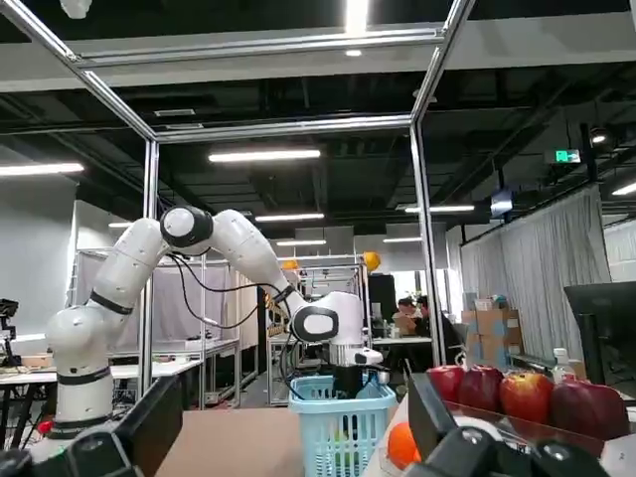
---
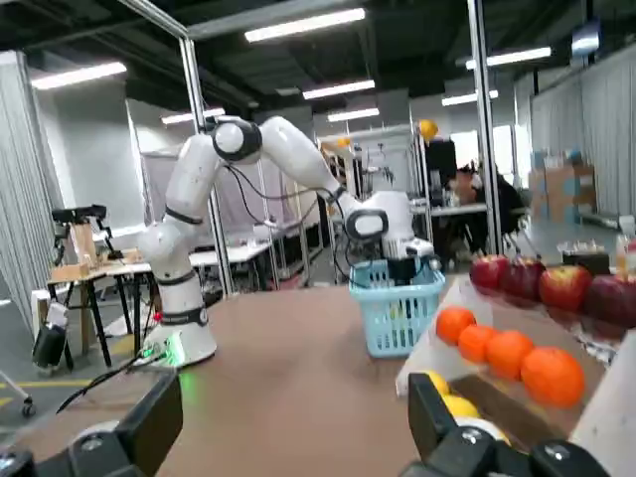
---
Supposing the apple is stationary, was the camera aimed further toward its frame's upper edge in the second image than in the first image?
no
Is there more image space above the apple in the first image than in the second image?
yes
